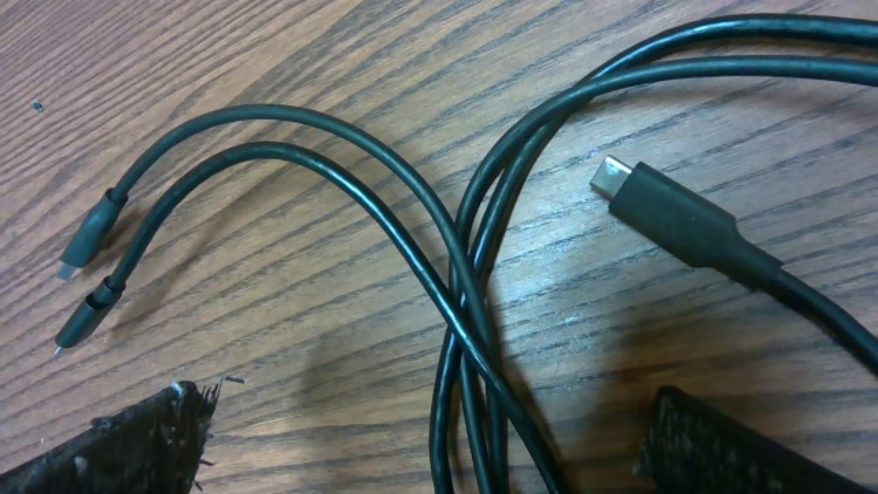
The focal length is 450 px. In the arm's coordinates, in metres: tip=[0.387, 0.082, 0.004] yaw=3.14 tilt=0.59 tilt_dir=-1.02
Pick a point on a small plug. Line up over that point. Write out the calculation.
Small plug: pixel (80, 251)
Where the gripper would land: (452, 393)
Error right in the picture ~ -0.133 m
Error up in the picture ~ 0.036 m
Picture right, in the arm's axes = (cos(yaw), sin(yaw)) = (cos(3.14), sin(3.14)) = (-1.000, 0.002)
Picture up, in the arm's axes = (-sin(yaw), cos(yaw)) = (-0.002, -1.000)
Move = error right * picture right + error up * picture up = -0.133 * (-1.000, 0.002) + 0.036 * (-0.002, -1.000) = (0.133, -0.036) m
Target = tip + move = (0.387, 0.082) + (0.133, -0.036) = (0.520, 0.046) m
Distance to move = sqrt(0.133**2 + (-0.036)**2) = 0.138 m
Already lined up (within 0.02 m)? 0.138 >= 0.02, so no
